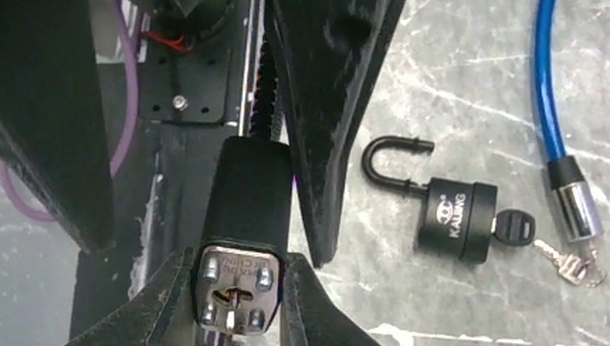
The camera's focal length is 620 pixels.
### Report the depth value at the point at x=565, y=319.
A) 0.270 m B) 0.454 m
B)

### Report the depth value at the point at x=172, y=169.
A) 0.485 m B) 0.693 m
A)

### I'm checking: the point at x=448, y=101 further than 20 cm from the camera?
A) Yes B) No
A)

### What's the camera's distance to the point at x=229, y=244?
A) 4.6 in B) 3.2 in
A)

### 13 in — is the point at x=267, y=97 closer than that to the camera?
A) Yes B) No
A)

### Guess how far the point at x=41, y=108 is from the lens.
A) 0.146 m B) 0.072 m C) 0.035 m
A)

